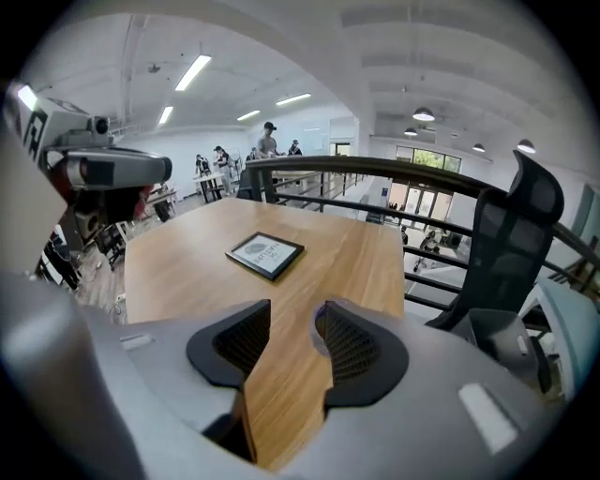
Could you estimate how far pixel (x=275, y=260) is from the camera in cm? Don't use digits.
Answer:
thirty-nine centimetres
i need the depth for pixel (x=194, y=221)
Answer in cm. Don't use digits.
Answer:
sixty-nine centimetres
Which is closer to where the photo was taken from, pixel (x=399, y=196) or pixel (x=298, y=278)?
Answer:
pixel (x=298, y=278)
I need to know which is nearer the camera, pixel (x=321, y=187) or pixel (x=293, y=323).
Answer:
pixel (x=293, y=323)
